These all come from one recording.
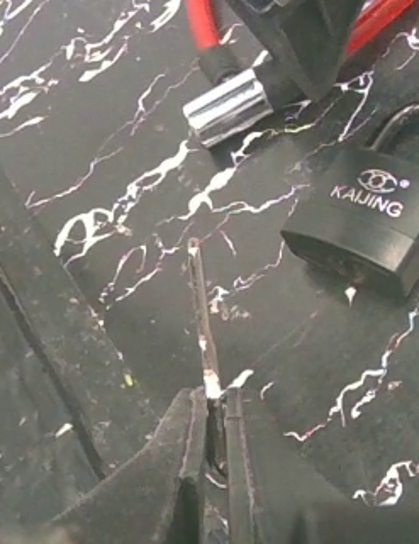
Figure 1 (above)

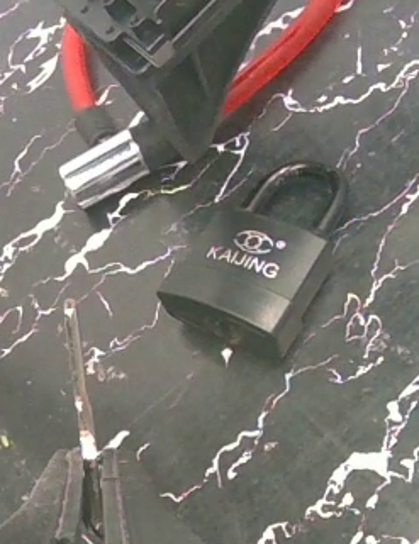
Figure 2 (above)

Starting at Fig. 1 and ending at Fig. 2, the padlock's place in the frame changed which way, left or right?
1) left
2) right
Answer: 1
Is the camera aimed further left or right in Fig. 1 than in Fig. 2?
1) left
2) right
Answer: 1
